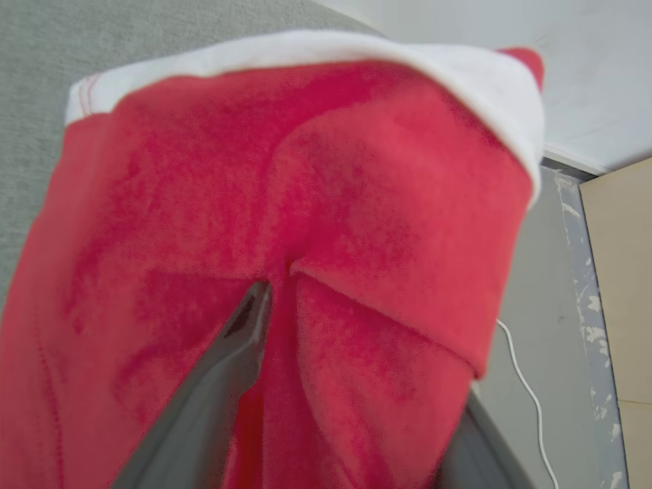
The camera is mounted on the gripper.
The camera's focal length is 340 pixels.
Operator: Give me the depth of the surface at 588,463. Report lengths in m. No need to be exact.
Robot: ~0.75 meters
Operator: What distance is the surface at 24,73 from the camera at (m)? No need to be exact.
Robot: ~0.14 meters
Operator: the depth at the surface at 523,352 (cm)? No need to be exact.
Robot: ~75 centimeters
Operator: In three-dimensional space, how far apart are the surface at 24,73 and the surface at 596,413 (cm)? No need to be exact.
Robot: ~115 centimeters
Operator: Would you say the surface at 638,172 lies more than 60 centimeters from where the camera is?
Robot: yes
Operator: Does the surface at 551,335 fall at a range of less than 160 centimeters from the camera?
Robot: yes
